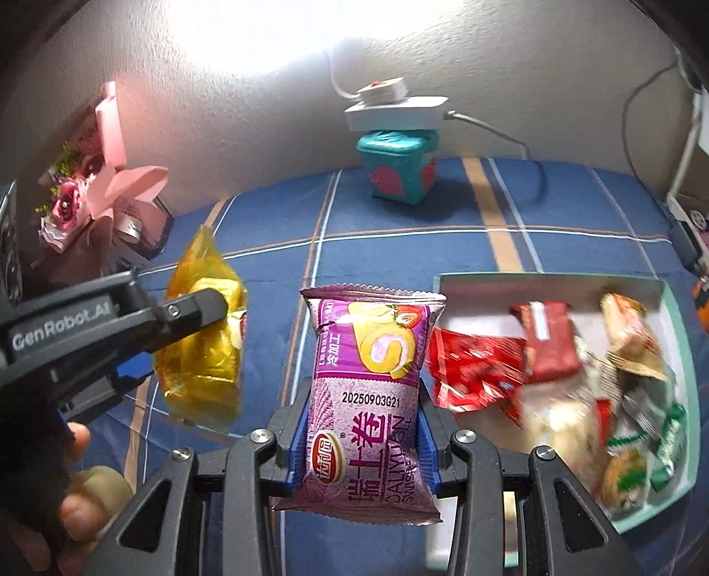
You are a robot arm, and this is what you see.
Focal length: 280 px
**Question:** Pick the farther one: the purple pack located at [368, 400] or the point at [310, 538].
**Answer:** the point at [310, 538]

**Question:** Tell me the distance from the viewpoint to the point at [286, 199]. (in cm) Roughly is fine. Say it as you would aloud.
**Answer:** thirty-nine centimetres

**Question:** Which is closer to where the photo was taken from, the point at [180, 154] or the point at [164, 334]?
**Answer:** the point at [164, 334]

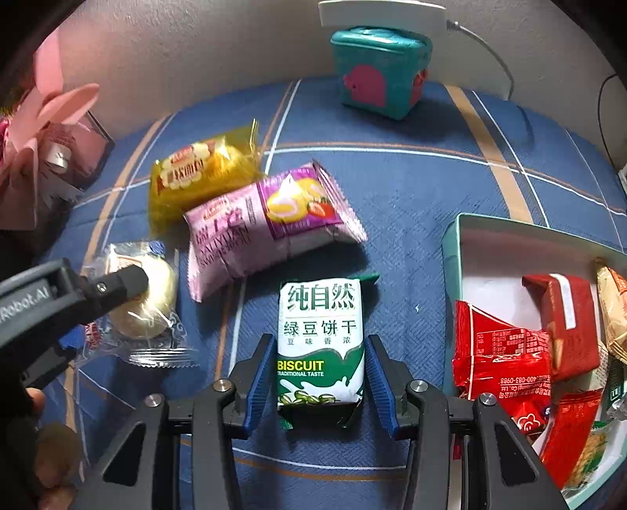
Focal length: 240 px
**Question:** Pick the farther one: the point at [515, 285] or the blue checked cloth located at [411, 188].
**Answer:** the blue checked cloth located at [411, 188]

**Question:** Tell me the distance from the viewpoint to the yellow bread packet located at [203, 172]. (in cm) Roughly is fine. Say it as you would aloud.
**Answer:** thirteen centimetres

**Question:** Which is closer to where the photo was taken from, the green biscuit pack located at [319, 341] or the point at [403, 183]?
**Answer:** the green biscuit pack located at [319, 341]

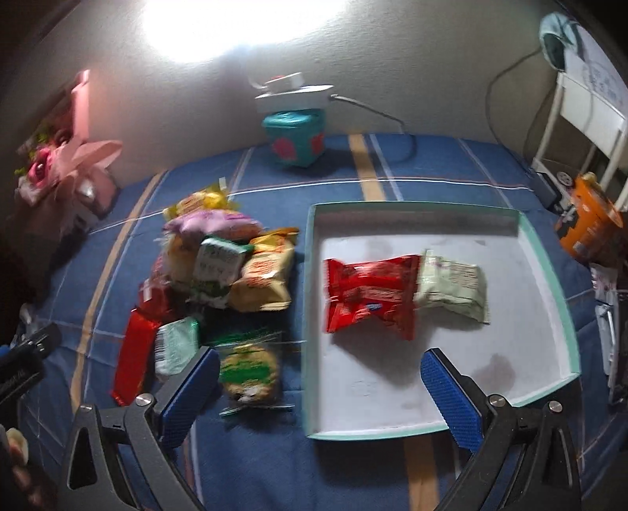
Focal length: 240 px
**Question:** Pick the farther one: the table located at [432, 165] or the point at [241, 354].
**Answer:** the table located at [432, 165]

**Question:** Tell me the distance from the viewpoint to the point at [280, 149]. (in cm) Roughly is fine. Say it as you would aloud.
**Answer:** thirty-six centimetres

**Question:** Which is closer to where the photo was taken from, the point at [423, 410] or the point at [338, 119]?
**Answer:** the point at [423, 410]

